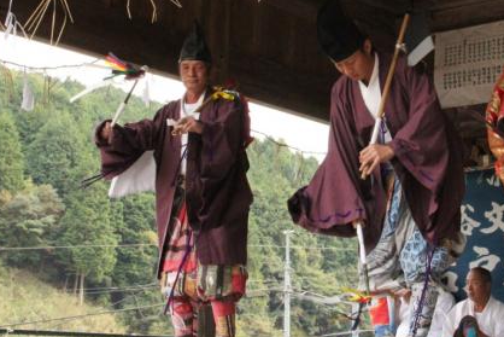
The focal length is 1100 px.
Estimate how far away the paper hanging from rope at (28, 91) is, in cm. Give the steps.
Opposite edges: (27, 73), (25, 111)
Physical span ~ 22.5 cm
Span in pixels = sqrt((27 - 25)**2 + (111 - 73)**2) = 38 px
Distance from the camera = focal length * physical span / span in pixels = 1100 * 22.5 / 38 = 651.3 cm
